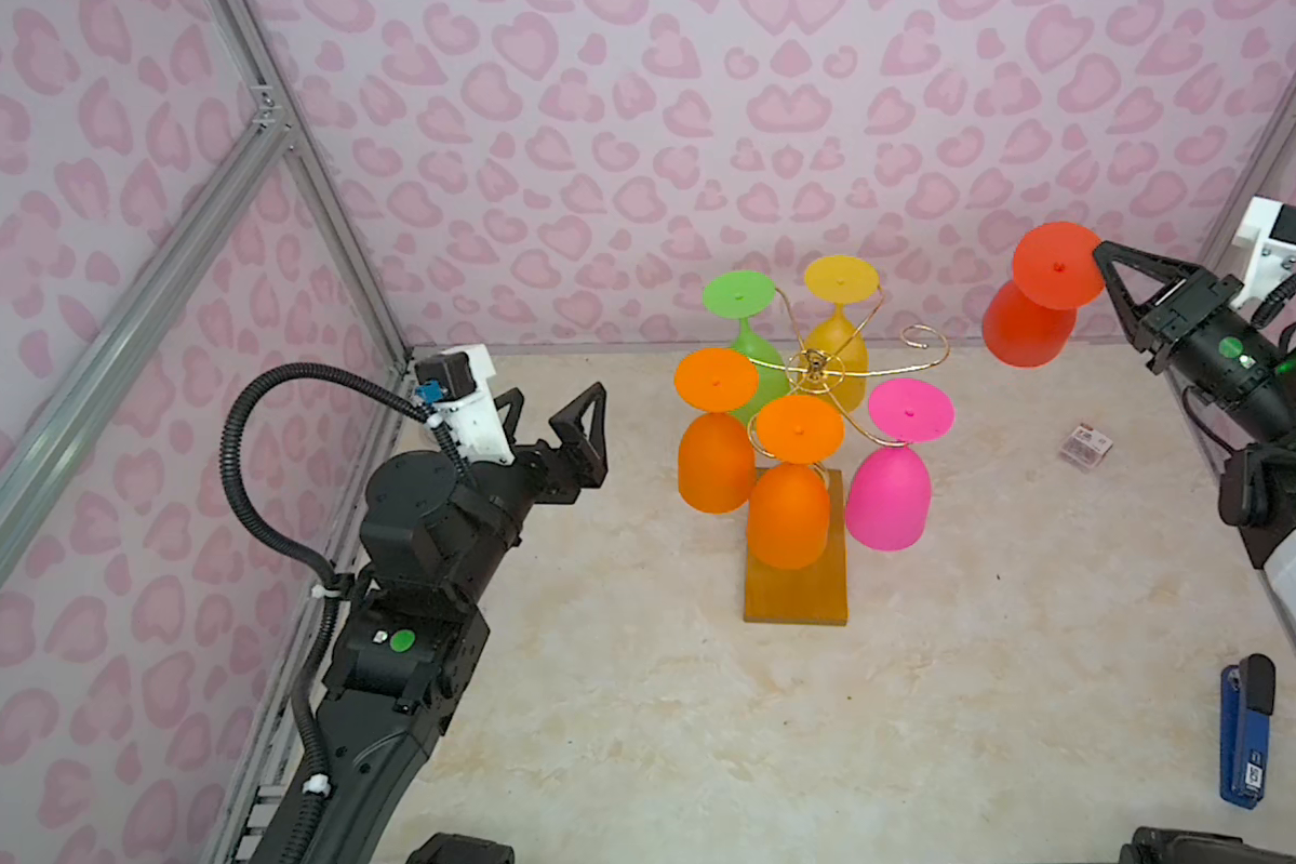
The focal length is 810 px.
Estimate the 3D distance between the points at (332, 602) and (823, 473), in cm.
49.5
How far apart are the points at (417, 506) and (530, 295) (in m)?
0.733
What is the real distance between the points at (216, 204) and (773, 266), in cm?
66.7
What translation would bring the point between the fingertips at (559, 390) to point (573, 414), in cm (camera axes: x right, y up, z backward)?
2.9, -2.1, 8.2
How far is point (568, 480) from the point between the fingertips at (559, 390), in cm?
9.9
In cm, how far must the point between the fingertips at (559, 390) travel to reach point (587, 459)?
10.0
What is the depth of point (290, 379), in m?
0.491
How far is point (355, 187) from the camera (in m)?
1.049
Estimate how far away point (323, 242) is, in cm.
106.9
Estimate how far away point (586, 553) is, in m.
1.012
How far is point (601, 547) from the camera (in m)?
1.017
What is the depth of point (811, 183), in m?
1.057
